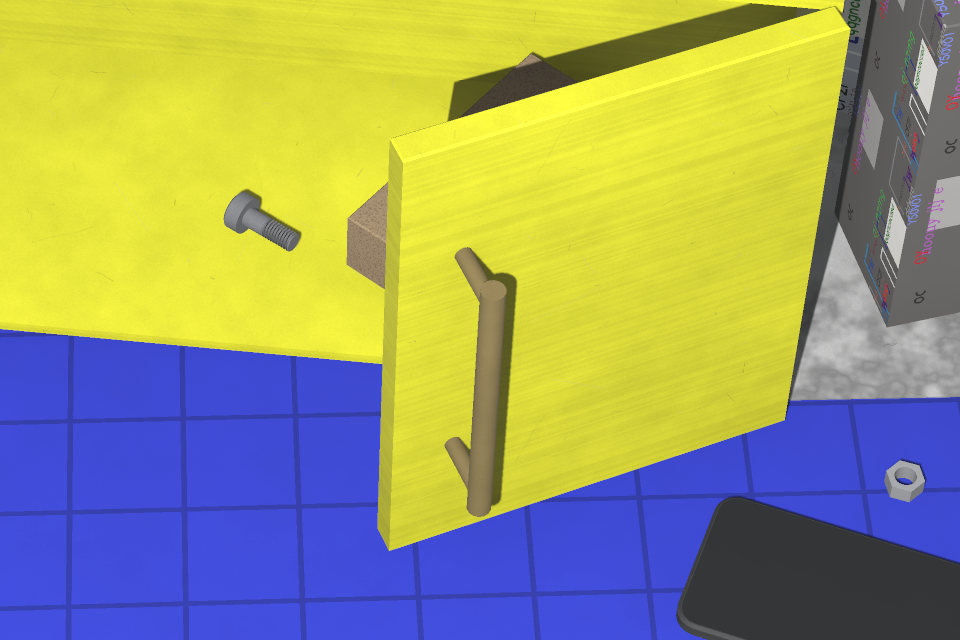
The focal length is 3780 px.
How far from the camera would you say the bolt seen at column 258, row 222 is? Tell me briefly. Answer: The bolt seen at column 258, row 222 sits about 1.82 m away.
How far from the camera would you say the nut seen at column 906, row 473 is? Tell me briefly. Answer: The nut seen at column 906, row 473 sits about 1.76 m away.
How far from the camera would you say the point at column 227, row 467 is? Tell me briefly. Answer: The point at column 227, row 467 sits about 1.75 m away.
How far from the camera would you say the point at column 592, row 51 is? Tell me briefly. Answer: The point at column 592, row 51 sits about 1.88 m away.
